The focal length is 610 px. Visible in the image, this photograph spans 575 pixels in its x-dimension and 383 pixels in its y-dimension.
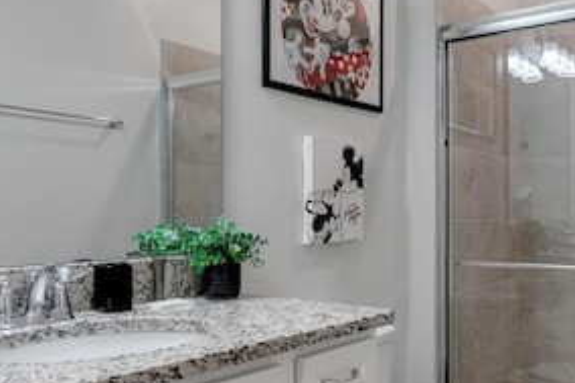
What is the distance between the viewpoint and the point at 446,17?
97.9 inches

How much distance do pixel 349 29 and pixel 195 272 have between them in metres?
1.05

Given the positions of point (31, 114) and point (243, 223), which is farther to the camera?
point (243, 223)

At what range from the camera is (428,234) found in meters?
2.42

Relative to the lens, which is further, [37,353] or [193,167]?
[193,167]

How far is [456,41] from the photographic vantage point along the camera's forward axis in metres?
2.46

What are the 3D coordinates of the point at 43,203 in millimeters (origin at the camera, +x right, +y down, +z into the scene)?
(-525, 31, 1456)

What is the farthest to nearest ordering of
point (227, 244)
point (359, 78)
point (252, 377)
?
point (359, 78), point (227, 244), point (252, 377)

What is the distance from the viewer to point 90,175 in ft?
5.06

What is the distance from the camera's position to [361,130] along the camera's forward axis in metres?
2.25

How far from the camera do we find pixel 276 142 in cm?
191

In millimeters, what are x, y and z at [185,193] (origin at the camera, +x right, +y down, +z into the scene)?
(-260, 9, 1695)

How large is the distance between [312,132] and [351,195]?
27 cm

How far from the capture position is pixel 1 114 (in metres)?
1.39

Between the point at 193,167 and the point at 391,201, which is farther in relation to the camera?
the point at 391,201

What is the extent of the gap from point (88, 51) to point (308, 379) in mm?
929

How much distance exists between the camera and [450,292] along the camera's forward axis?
2444 mm

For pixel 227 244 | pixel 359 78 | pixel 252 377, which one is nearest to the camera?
pixel 252 377

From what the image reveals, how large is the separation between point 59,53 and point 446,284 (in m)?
1.64

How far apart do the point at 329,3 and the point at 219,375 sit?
1440mm

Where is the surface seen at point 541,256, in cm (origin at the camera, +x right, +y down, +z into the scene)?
(109, 28, 247)

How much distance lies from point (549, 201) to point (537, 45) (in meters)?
0.65

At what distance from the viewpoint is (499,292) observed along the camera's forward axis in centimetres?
255
